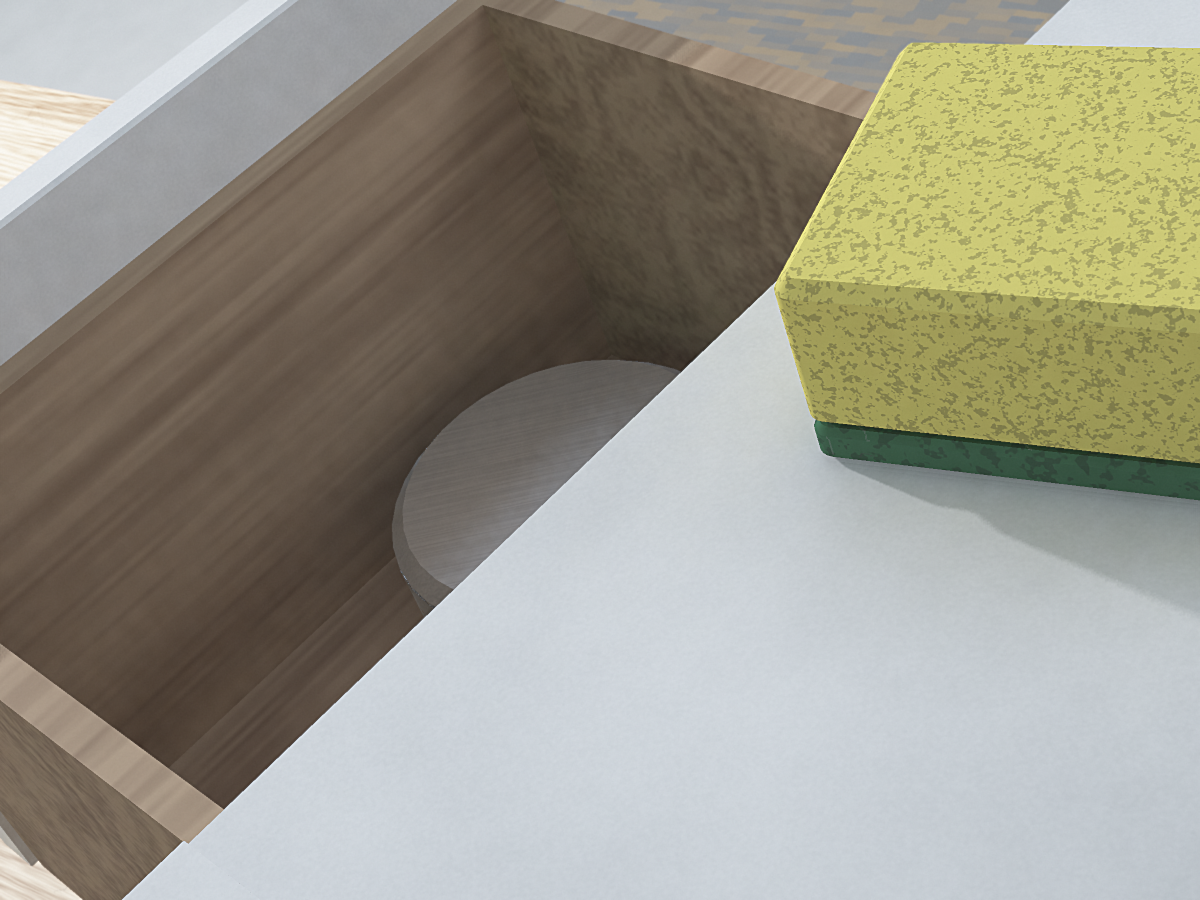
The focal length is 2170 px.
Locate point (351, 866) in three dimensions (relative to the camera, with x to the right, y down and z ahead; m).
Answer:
(-0.032, 0.053, 0.277)

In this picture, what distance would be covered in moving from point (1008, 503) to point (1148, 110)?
55 millimetres

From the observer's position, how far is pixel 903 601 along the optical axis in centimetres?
28.3

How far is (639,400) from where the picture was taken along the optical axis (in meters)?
0.510

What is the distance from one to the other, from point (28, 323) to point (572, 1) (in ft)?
8.056

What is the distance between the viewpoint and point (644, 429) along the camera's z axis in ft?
1.053

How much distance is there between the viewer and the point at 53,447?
462 mm

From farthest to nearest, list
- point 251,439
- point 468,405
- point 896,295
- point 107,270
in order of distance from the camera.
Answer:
point 468,405
point 251,439
point 107,270
point 896,295

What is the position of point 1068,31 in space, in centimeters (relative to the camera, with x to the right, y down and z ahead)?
(7.8, -7.0, 36.2)

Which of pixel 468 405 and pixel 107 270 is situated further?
pixel 468 405

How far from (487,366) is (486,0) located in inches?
3.67

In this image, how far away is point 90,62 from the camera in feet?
6.950

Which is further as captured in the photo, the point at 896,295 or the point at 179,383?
the point at 179,383

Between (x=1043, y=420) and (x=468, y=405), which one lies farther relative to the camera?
(x=468, y=405)

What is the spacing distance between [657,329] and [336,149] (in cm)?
10.4

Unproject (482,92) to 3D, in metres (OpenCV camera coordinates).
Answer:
(-0.028, -0.085, 0.516)

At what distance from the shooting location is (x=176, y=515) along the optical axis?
1.616 ft

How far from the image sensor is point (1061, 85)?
0.298 meters

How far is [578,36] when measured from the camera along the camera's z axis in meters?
0.486

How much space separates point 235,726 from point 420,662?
232mm

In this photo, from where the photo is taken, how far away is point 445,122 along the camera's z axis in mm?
510

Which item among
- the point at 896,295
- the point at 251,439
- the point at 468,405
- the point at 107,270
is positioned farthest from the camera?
the point at 468,405

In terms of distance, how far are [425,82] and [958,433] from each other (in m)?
0.244
